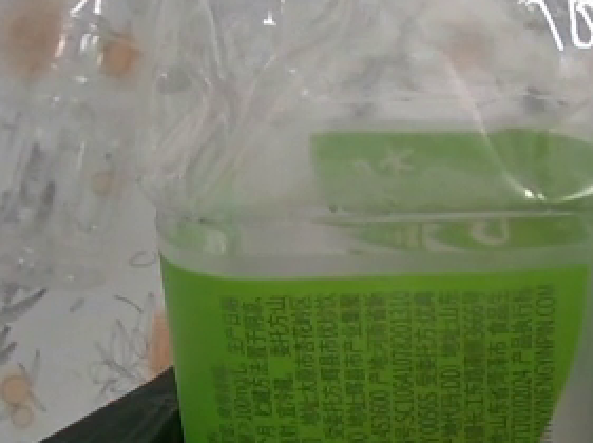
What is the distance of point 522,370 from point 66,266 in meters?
0.286

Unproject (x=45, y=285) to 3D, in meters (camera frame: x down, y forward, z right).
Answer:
(0.025, 0.341, -0.097)

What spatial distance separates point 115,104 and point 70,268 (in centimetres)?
6.7

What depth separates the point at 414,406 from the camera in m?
0.077

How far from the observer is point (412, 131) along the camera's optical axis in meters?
0.083

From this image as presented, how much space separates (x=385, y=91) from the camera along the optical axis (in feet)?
0.281

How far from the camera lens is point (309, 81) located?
0.290 feet

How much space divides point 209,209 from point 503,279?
0.030 m

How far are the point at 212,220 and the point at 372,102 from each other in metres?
0.020

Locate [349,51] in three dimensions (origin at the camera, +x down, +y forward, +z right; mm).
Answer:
(-18, 89, 6)

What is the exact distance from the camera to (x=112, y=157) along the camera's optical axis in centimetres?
33.4

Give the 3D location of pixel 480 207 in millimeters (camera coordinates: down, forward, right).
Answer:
(-1, 77, 18)

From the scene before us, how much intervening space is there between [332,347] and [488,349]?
0.015 m

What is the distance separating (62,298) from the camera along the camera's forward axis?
340mm

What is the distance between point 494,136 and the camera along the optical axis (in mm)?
82

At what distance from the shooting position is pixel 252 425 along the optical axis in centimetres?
8.2

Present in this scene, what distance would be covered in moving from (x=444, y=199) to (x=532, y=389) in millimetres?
20

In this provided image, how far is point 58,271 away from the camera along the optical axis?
34.0 centimetres
